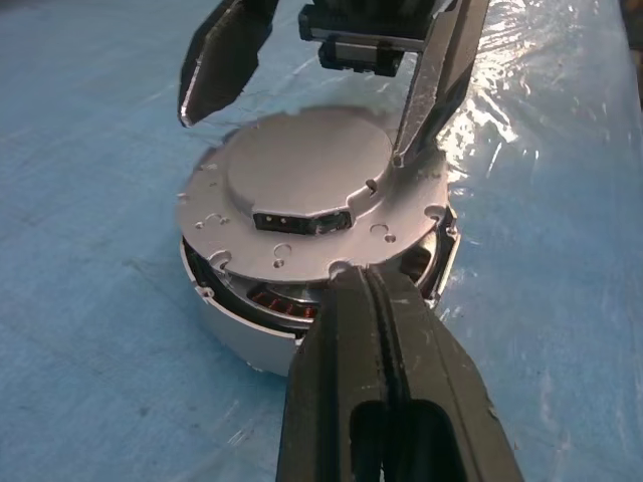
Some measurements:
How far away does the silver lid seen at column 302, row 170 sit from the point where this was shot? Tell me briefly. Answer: 12 cm.
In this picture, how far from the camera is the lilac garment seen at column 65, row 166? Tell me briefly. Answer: This photo doesn't show any lilac garment.
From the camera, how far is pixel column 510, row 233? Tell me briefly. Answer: The camera is 18 cm from pixel column 510, row 233.
